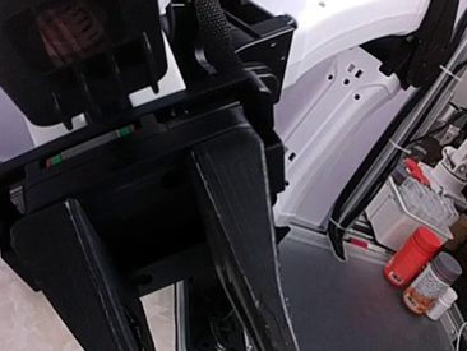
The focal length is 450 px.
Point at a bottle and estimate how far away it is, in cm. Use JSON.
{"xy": [420, 249], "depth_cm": 72.8}
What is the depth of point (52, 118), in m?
0.10
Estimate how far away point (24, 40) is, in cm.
7.0
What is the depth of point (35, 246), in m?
0.11
